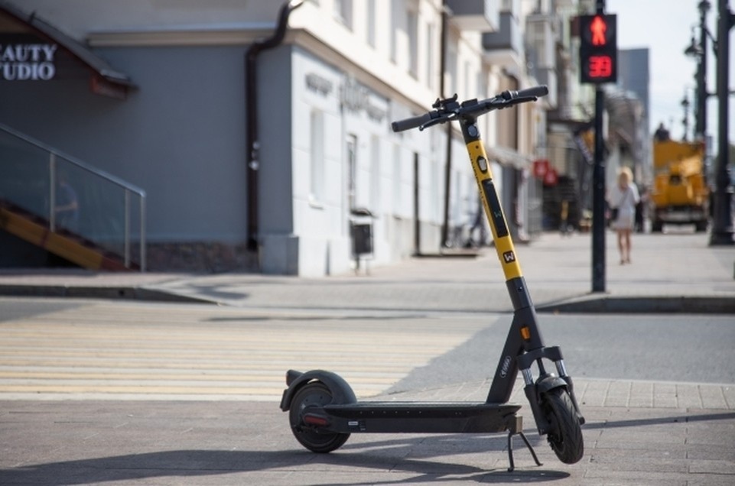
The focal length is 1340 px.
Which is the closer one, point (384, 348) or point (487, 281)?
point (384, 348)

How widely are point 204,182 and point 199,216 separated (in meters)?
0.56

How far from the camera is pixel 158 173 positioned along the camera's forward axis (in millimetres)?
21516

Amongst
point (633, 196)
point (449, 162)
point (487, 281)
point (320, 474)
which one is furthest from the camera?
point (449, 162)

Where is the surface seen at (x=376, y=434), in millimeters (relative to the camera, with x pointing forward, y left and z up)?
(7086, -48, -1011)

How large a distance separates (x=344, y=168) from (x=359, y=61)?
2.14 metres

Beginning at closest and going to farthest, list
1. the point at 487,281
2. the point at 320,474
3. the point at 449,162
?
the point at 320,474 < the point at 487,281 < the point at 449,162

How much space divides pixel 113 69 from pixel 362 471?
53.0 ft

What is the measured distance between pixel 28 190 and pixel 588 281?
8522 millimetres

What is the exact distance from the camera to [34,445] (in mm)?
6656

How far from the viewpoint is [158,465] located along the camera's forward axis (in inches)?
238

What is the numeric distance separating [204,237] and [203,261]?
1.31ft

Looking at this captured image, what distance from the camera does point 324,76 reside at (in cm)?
2348

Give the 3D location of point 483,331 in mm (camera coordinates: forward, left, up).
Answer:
(13531, -1172, -890)

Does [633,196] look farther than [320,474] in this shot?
Yes

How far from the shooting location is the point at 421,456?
635cm

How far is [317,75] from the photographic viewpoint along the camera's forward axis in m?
22.9

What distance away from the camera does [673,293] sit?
1664 centimetres

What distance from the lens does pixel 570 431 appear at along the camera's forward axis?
5.67 metres

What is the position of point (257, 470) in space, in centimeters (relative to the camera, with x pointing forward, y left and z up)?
(596, 49, -101)

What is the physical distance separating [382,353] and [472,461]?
519 cm

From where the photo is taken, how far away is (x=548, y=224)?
70.4 metres

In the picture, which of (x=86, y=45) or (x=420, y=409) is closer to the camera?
(x=420, y=409)
